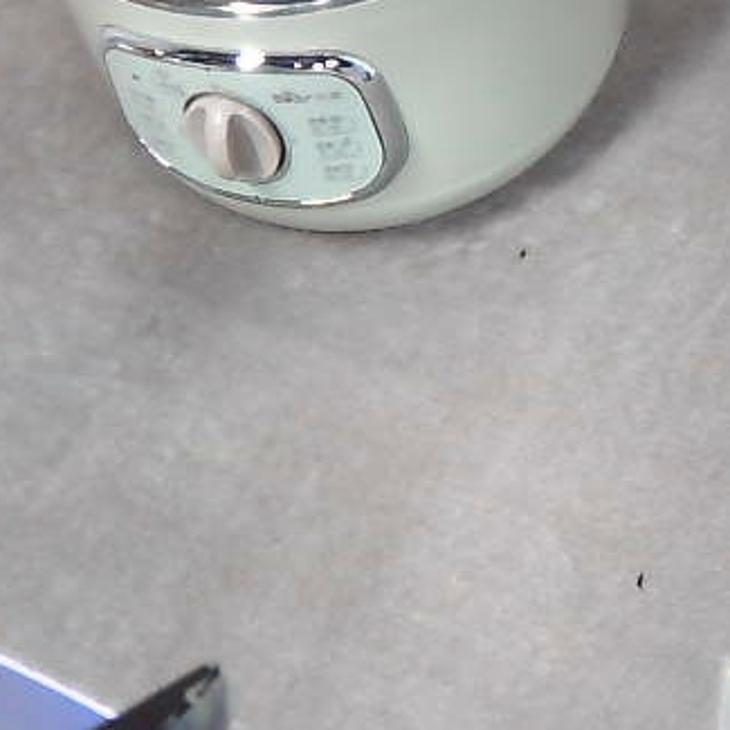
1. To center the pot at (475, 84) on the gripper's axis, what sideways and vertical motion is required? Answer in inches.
0.2 in left; 3.1 in up
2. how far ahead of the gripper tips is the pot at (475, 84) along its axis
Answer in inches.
12.1 in
